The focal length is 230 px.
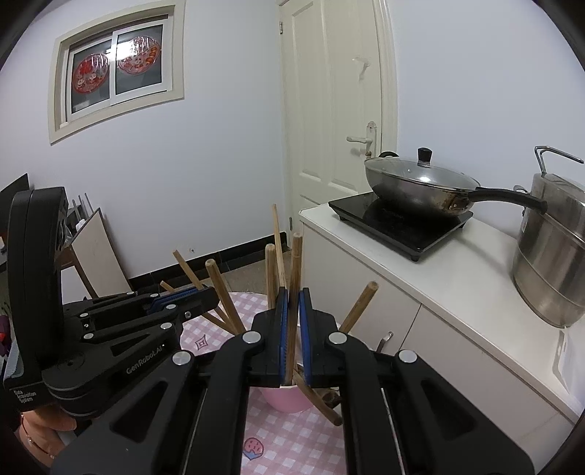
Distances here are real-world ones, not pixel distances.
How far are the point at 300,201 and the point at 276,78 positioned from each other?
0.95 metres

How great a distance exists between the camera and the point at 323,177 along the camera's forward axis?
4.244 ft

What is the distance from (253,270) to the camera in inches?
66.31

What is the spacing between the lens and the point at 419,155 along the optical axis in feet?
1.59

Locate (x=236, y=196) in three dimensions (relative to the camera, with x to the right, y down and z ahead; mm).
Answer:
(-403, -305, 1615)

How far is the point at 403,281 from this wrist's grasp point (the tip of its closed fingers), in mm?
300

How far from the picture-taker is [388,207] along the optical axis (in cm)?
53.2

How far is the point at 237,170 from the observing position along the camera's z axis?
1.53 metres

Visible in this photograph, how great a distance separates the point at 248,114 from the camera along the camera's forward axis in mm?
1388

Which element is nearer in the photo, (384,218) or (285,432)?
(285,432)

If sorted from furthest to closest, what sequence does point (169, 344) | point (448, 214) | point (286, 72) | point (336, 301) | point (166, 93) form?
point (286, 72) → point (166, 93) → point (336, 301) → point (448, 214) → point (169, 344)

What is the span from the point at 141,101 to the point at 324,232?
4.683 feet

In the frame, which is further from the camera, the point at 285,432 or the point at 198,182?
the point at 198,182

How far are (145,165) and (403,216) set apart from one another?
1476mm

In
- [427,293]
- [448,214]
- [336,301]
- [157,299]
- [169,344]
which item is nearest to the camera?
[169,344]

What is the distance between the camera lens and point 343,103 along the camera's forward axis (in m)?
0.95

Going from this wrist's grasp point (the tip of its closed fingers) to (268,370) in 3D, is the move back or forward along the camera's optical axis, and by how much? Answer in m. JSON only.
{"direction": "back", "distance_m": 0.064}

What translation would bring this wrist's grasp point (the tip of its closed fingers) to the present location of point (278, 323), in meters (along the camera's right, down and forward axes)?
(-0.006, -0.001, -0.040)

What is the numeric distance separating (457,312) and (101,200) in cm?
179.8

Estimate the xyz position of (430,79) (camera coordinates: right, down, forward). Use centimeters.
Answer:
(48.4, -55.3, 52.8)

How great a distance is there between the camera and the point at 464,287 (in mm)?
314

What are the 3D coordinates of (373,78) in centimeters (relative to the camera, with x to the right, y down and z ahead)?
(34.7, -67.8, 73.4)

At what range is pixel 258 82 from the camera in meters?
1.31

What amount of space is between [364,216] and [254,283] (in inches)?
46.92

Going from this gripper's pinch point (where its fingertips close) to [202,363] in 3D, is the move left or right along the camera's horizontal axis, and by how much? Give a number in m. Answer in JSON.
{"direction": "left", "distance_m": 0.033}

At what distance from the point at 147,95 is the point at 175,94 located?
199 mm

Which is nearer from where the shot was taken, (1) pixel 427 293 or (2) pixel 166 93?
(1) pixel 427 293
